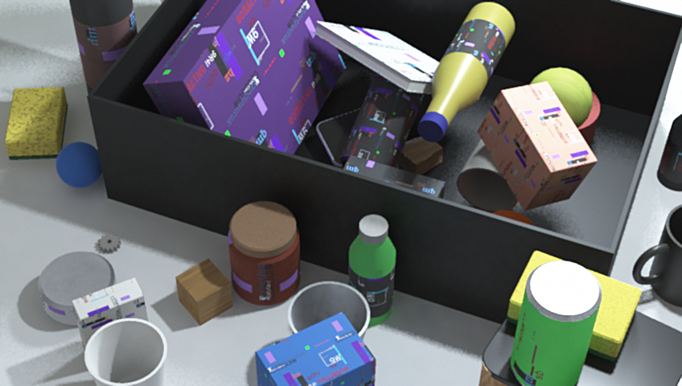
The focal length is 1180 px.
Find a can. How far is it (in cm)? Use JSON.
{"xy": [382, 123], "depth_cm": 140.7}
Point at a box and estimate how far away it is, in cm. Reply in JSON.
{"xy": [248, 71], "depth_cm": 138.8}
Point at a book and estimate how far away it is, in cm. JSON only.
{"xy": [383, 55], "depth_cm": 142.4}
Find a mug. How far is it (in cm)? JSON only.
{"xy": [664, 261], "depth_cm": 131.7}
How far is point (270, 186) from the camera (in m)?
1.31
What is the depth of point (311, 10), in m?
1.51
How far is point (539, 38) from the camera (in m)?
1.53
